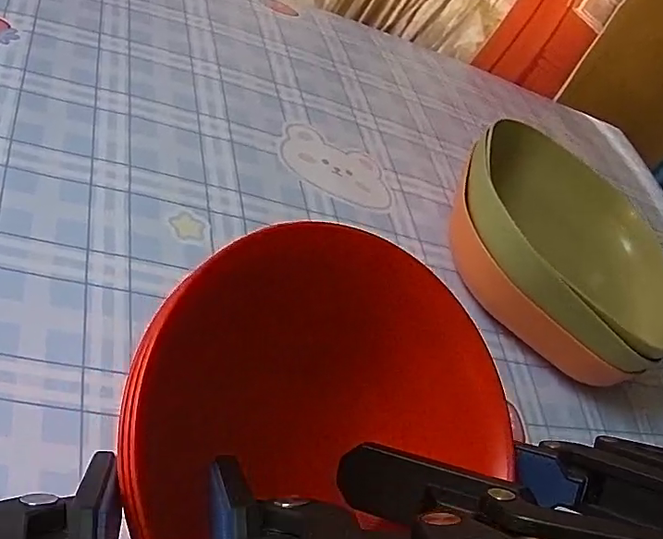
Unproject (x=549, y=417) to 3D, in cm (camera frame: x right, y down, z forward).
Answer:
(11.1, 7.0, 32.6)

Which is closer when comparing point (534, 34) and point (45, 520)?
point (45, 520)

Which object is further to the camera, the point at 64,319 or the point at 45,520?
the point at 64,319

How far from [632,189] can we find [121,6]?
47.4cm

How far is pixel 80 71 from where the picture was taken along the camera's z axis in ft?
0.996

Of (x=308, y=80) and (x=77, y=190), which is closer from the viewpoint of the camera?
(x=77, y=190)

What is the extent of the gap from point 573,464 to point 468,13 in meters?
0.520

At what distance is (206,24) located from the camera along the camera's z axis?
391 mm

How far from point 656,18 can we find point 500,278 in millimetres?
581

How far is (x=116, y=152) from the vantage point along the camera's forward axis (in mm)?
280

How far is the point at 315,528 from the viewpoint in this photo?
9.8 centimetres

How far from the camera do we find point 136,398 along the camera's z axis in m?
0.130

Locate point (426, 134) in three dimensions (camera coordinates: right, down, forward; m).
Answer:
(0.063, -0.086, 0.440)

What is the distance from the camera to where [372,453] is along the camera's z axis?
0.166m

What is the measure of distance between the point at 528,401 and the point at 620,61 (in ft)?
1.983

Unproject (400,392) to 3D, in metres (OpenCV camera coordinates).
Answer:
(0.020, 0.034, 0.192)

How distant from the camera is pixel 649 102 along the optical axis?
0.800m

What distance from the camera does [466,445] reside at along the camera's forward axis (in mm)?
186

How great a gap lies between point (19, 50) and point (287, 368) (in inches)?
8.45

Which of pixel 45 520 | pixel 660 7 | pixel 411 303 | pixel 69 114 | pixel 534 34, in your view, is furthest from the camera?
pixel 660 7

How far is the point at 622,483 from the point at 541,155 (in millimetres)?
272

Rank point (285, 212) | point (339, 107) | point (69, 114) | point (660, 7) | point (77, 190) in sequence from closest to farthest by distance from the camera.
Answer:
point (77, 190) < point (69, 114) < point (285, 212) < point (339, 107) < point (660, 7)

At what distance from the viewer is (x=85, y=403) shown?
20.3cm
